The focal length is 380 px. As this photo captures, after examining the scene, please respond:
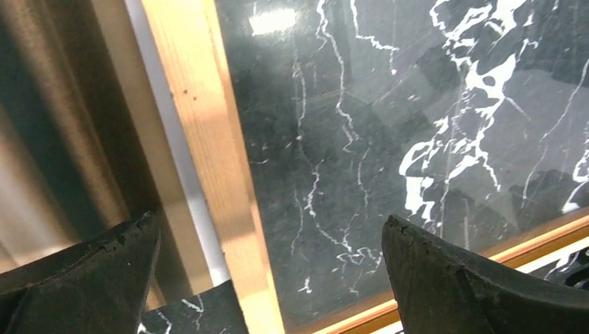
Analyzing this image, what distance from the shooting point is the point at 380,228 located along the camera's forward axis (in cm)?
21.8

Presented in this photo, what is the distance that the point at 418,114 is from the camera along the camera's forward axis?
0.581 feet

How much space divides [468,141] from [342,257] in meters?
0.094

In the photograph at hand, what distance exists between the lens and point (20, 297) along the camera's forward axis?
0.066 m

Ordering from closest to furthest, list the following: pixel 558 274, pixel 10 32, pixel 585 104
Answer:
pixel 10 32
pixel 585 104
pixel 558 274

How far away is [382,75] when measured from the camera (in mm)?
157

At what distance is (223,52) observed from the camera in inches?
4.94

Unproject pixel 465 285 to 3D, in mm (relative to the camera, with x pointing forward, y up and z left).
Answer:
(87, -27, -39)

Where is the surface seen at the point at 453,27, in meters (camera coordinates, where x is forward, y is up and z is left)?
(0.156, 0.057, -0.065)

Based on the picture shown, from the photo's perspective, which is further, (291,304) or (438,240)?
(291,304)

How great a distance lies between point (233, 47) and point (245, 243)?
77 millimetres

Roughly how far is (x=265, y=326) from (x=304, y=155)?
102mm

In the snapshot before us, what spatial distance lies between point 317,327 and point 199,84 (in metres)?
0.207

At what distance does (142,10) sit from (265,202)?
96 millimetres

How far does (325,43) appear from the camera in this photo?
0.139 m

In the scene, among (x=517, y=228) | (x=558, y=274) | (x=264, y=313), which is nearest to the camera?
(x=264, y=313)

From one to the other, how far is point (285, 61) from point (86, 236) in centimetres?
10.3

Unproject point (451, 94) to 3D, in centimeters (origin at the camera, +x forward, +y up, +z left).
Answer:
(17.7, 3.3, -7.3)

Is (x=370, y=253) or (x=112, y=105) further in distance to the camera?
(x=370, y=253)

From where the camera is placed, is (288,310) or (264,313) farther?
(288,310)

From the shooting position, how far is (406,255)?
124 millimetres

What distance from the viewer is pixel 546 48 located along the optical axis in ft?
0.598

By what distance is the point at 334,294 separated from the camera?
0.792ft
